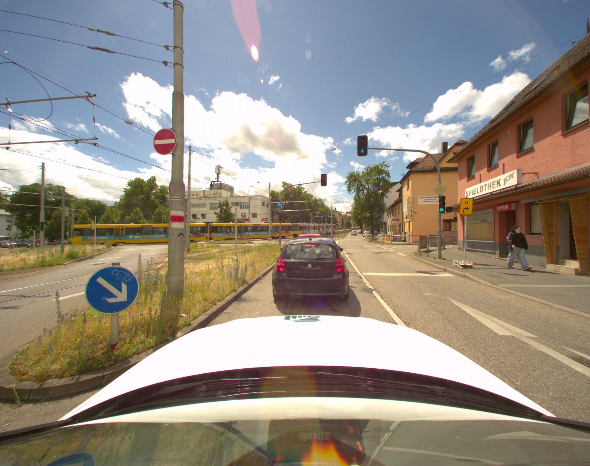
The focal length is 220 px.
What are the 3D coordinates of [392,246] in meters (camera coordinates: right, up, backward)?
(9.19, -1.46, -21.83)

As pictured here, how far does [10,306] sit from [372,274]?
31.0 ft

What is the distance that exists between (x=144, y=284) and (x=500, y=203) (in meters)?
14.6

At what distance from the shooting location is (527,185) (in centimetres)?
852

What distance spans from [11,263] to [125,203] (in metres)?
70.9

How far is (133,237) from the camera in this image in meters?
34.8

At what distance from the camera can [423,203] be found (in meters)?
26.0

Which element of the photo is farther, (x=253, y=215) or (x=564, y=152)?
(x=253, y=215)

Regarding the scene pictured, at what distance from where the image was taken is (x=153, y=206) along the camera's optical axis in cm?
6731

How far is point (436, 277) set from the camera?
7340mm

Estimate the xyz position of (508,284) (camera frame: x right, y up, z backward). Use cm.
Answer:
(571, -142, -601)

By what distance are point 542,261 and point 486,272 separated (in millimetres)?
3351

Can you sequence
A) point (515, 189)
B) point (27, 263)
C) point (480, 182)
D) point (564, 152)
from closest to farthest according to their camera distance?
1. point (564, 152)
2. point (515, 189)
3. point (27, 263)
4. point (480, 182)

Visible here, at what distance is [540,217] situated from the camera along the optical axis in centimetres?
816

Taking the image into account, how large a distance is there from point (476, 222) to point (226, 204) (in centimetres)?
5848

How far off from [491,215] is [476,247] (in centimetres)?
225

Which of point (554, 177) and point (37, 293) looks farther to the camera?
point (554, 177)

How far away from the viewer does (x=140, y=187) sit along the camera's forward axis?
227ft

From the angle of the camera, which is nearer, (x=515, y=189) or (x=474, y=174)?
(x=515, y=189)

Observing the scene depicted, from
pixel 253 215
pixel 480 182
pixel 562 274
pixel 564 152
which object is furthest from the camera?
pixel 253 215

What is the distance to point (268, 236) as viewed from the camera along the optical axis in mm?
46423

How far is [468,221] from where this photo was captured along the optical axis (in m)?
14.1

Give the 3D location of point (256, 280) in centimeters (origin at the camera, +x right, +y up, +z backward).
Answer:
(-128, -146, -669)
